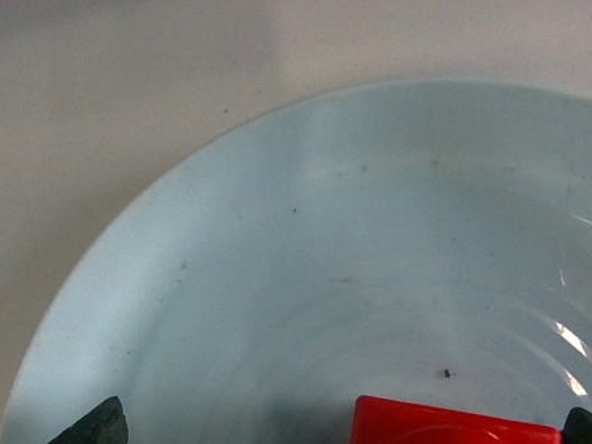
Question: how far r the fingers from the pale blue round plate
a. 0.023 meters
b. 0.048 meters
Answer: b

